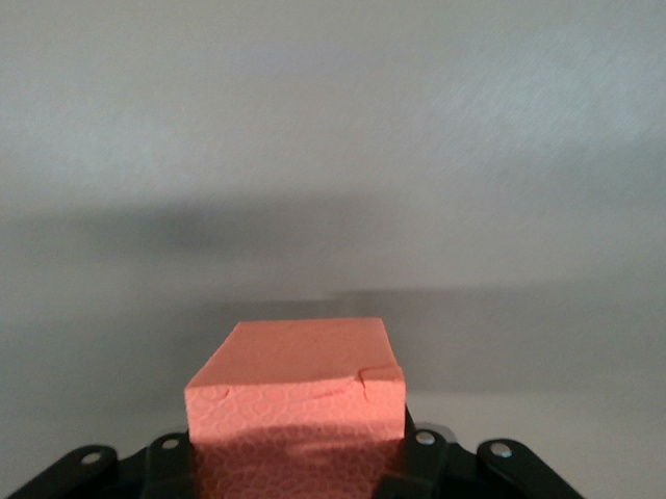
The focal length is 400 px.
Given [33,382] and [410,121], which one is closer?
[410,121]

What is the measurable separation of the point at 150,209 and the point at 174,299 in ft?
0.173

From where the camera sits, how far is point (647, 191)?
0.628 feet

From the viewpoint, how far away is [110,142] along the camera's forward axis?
217 mm

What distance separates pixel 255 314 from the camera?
22.7 cm

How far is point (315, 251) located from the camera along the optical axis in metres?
0.216

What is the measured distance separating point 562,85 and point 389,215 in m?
0.100

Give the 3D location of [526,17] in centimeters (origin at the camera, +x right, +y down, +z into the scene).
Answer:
(8.7, -10.7, 18.3)

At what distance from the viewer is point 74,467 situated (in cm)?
10.0

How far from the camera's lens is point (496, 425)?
0.224 m

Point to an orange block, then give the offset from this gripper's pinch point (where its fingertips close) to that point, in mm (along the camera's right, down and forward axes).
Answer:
(296, 400), offset (1, -21, -59)

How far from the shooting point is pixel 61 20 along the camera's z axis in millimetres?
207

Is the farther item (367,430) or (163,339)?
(163,339)

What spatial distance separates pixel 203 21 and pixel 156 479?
20.0 centimetres

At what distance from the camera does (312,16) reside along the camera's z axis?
19.3 centimetres

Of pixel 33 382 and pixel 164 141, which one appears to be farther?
pixel 33 382

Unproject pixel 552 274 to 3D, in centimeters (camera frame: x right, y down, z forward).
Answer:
(11.0, 1.2, 20.4)

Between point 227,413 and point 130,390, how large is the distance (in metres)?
0.176
